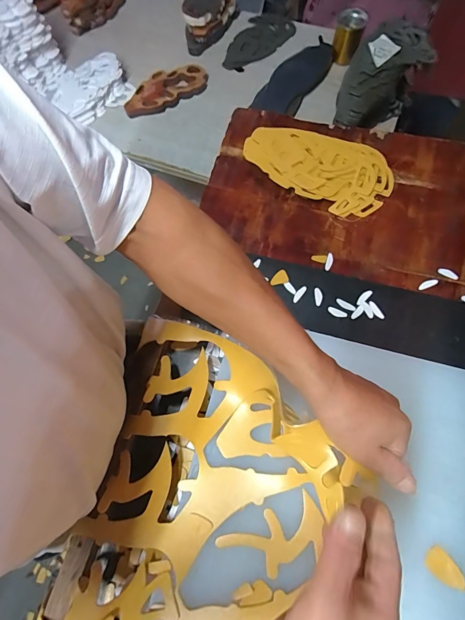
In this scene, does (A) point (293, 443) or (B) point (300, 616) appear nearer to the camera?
(B) point (300, 616)

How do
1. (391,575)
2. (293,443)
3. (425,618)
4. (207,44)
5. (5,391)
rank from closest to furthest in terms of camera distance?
1. (5,391)
2. (391,575)
3. (293,443)
4. (425,618)
5. (207,44)

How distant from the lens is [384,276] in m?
0.565

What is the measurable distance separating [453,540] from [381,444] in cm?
22.3

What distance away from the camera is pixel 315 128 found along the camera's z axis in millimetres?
664

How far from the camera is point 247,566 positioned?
0.422 metres

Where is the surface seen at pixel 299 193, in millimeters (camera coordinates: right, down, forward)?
(118, -206, 609)

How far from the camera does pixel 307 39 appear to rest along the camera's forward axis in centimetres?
92.8

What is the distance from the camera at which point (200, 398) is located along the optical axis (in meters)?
0.482

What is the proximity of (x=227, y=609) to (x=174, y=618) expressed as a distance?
0.205 feet

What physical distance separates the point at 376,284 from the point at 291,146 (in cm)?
29.4

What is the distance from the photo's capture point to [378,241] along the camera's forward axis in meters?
0.582

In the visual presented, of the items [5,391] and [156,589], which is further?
[156,589]

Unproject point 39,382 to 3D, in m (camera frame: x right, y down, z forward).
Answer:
(-0.144, 0.054, 0.257)

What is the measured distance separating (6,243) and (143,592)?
0.426 metres

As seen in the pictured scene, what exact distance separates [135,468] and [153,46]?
1.101 meters

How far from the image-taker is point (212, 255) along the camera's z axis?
30.7 cm

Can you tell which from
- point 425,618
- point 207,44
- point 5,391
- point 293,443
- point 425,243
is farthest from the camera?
point 207,44

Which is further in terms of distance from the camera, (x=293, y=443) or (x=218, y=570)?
(x=218, y=570)

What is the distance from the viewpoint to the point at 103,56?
0.901m

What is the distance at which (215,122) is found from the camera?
0.863 m

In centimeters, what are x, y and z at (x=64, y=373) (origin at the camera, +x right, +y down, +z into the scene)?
(-14.0, 5.3, 28.7)

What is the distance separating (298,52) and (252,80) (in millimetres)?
144
